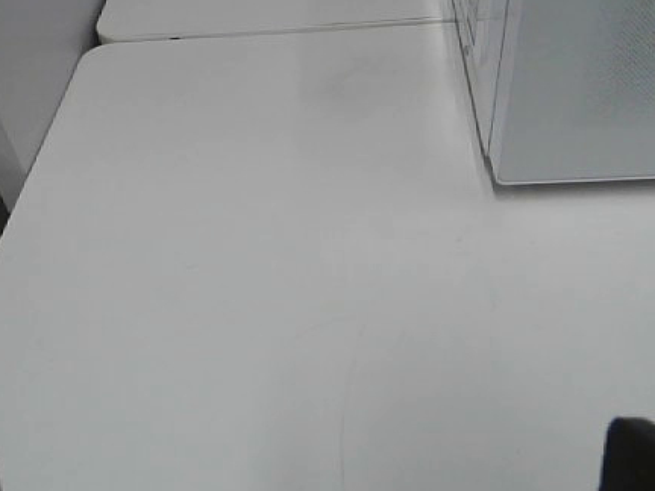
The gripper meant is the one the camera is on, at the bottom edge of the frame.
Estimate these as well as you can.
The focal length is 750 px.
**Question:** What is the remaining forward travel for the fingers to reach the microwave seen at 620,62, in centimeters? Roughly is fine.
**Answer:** around 36 cm

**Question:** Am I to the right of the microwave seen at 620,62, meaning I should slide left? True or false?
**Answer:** false

